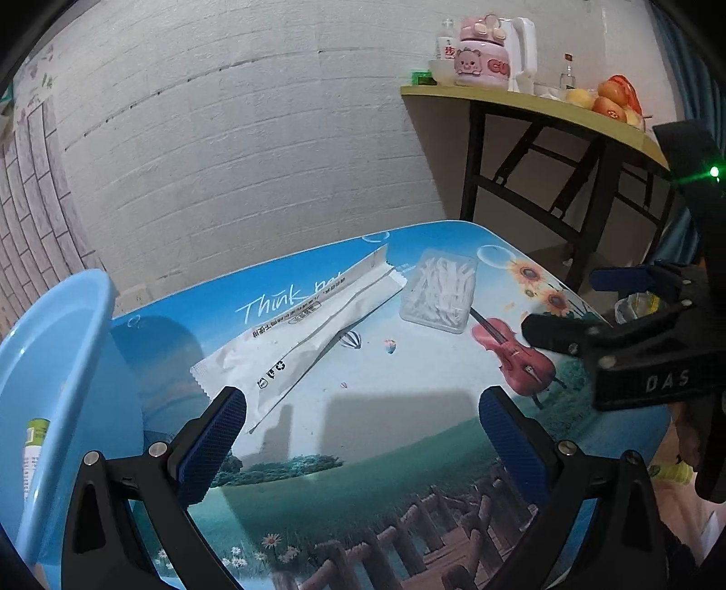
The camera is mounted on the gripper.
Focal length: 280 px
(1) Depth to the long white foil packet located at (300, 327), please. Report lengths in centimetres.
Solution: 18.9 centimetres
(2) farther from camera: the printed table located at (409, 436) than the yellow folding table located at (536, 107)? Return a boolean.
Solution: False
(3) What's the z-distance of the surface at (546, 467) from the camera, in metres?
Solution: 0.054 metres
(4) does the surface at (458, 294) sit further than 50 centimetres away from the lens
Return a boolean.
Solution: False
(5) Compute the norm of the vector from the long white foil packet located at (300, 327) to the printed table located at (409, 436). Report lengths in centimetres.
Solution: 10.1 centimetres
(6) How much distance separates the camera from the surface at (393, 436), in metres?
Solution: 0.147 metres
